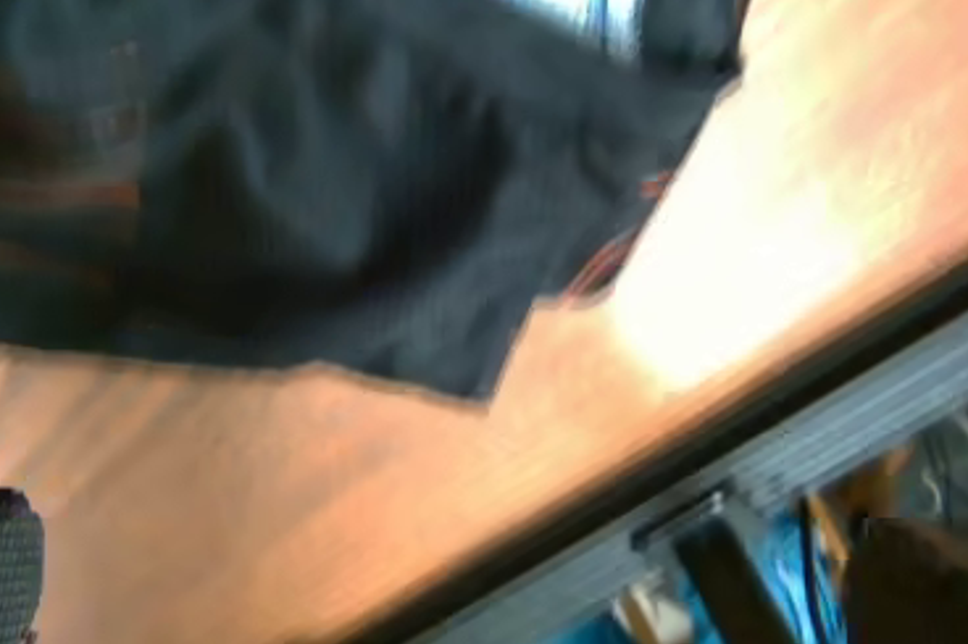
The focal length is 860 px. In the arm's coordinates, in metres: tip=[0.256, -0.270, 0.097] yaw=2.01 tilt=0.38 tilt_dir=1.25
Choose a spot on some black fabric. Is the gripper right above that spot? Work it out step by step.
Black fabric: at (188, 138)
Going straight down, the gripper lands at: (302, 75)
Error right in the picture ≈ -0.024 m
Error up in the picture ≈ -0.010 m
Picture right, in the arm's axes = (cos(yaw), sin(yaw)) = (cos(2.01), sin(2.01)) = (-0.425, 0.905)
Picture up, in the arm's axes = (-sin(yaw), cos(yaw)) = (-0.905, -0.425)
Move = error right · picture right + error up · picture up = -0.024 · (-0.425, 0.905) + (-0.010) · (-0.905, -0.425) = (0.019, -0.017) m
New position = tip + move = (0.256, -0.270) + (0.019, -0.017) = (0.275, -0.287) m
Distance to move = √(0.019² + (-0.017)²) = 0.025 m
Lined up (within 0.02 m)? 0.025 ≥ 0.02, so no
